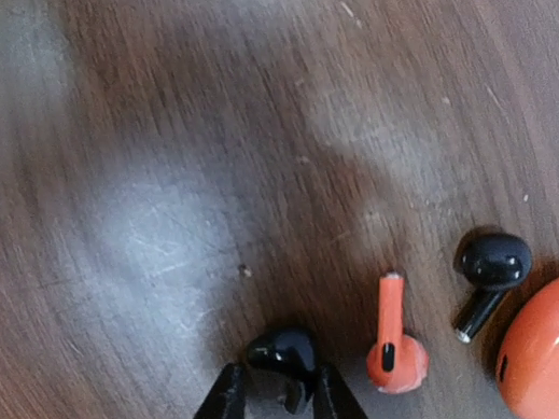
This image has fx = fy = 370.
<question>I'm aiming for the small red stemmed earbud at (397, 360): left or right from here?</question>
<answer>Right</answer>
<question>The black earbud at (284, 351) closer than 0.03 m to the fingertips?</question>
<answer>Yes</answer>
